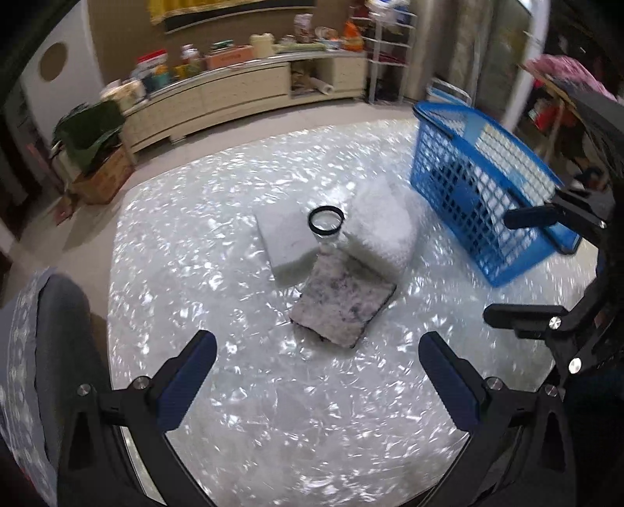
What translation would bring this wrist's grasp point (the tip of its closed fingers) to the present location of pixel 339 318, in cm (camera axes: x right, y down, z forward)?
(2.4, 2.0, 9.4)

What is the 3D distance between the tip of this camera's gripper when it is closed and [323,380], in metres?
0.106

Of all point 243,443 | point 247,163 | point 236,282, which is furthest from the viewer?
point 247,163

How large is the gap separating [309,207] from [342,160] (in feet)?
0.412

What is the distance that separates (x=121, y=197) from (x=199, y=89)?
757mm

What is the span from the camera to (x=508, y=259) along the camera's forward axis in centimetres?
20.4

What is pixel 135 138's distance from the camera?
3.311 ft

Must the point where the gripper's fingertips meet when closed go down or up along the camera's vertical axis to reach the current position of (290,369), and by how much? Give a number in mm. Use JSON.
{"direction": "down", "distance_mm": 68}

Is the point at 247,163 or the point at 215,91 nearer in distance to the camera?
the point at 247,163

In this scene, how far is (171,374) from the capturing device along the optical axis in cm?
6.8

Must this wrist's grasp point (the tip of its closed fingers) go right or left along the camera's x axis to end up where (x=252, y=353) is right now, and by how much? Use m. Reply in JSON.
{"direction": "left", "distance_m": 0.061}

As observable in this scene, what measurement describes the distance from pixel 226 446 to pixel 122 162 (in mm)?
1542

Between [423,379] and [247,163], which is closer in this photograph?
[423,379]

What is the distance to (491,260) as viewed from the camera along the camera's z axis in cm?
23.2

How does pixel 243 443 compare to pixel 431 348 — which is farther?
pixel 243 443

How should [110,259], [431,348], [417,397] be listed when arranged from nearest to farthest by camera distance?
[431,348]
[417,397]
[110,259]

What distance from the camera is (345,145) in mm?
399

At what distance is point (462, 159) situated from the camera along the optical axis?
8.32 inches

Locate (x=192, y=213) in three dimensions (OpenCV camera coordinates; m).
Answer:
(-0.180, -0.069, 0.312)

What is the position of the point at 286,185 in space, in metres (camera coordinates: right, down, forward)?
(-0.043, -0.112, 0.340)

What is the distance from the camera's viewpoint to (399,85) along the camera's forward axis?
1.450 metres

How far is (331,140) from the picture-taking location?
408 mm

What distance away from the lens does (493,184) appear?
0.185m

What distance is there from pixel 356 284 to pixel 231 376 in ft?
0.516

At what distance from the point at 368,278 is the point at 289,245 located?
9.2 centimetres

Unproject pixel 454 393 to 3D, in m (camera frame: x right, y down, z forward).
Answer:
(0.052, 0.049, 0.068)

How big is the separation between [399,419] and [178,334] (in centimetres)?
24.2
